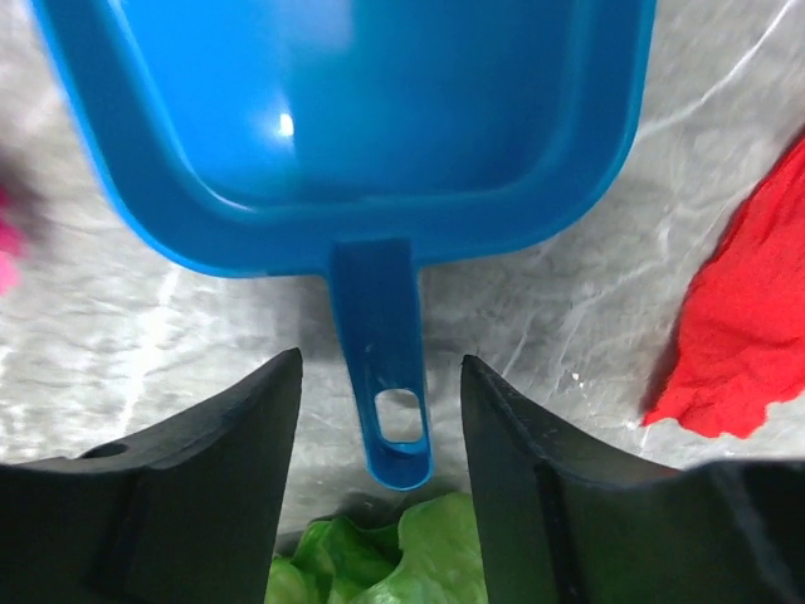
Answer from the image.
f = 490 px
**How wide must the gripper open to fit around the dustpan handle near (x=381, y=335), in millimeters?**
20 millimeters

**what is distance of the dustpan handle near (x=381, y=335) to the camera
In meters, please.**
It's about 0.121 meters away.

